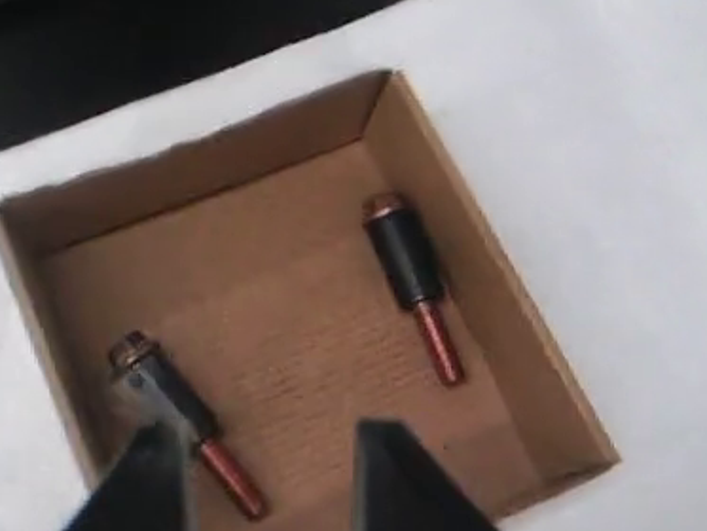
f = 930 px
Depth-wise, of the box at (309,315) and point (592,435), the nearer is point (592,435).
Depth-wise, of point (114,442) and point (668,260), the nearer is point (114,442).
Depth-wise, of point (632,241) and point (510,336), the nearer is point (510,336).
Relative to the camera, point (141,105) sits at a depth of 13.8 in.
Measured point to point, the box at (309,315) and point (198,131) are 3.3 in apart.
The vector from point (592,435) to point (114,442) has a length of 6.0 in.
